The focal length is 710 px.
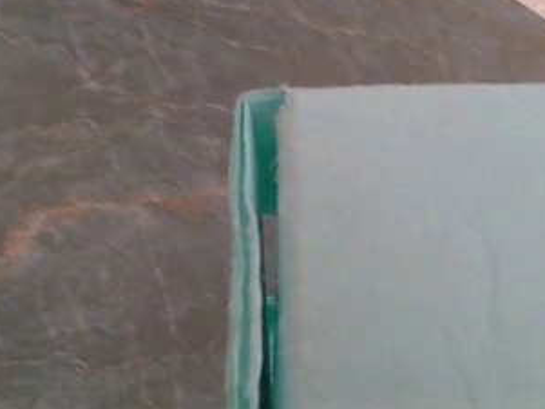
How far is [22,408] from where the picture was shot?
0.193m

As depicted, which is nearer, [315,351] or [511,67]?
[315,351]

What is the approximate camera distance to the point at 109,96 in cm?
25.4

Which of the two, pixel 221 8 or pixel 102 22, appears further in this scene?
pixel 221 8

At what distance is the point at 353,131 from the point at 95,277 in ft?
0.590

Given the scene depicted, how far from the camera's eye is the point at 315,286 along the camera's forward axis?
5.0 centimetres

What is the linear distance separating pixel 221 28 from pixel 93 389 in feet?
0.544

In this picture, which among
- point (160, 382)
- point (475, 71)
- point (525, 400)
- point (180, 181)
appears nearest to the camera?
point (525, 400)

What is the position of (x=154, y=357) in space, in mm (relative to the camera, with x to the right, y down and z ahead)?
(-37, 48, 224)

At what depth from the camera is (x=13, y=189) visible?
0.711ft

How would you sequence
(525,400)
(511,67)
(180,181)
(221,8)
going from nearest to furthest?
(525,400) → (180,181) → (221,8) → (511,67)

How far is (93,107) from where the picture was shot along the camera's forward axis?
24.7 centimetres

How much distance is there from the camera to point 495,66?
1.490 feet

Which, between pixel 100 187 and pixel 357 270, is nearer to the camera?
pixel 357 270

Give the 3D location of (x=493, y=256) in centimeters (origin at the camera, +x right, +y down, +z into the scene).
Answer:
(1.6, 0.4, 5.0)

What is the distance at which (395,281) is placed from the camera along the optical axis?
0.164ft

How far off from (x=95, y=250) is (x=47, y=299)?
23 millimetres

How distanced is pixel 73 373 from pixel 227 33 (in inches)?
6.42

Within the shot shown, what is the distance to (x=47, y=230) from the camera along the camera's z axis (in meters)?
0.219

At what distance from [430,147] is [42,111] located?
0.661ft

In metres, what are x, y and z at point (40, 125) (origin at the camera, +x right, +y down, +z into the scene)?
(-0.076, -0.026, 0.231)

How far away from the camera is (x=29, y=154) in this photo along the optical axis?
0.225 meters

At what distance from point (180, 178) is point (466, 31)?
0.871ft
